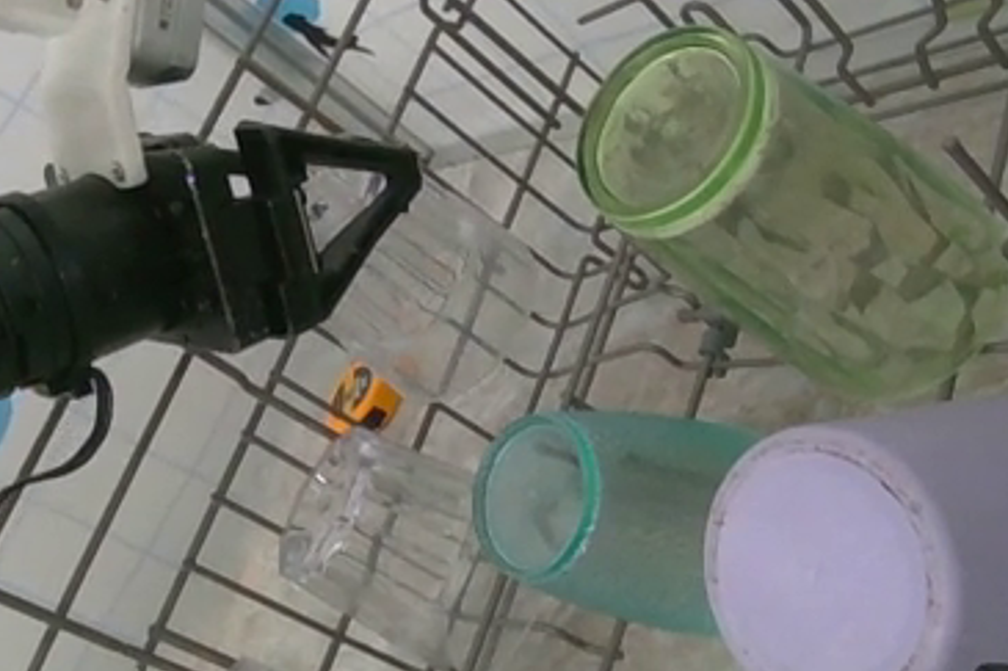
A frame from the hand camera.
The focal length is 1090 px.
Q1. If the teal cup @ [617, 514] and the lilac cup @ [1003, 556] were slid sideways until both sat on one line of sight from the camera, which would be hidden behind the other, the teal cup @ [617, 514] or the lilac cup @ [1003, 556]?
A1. the teal cup

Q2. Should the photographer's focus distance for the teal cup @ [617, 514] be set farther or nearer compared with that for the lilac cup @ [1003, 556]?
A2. farther

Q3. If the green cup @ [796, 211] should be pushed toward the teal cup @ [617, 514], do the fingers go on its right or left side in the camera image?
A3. right

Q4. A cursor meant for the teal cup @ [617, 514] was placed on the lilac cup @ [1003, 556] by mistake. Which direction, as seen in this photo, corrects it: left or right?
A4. left

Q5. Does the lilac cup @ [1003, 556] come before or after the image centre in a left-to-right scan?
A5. after

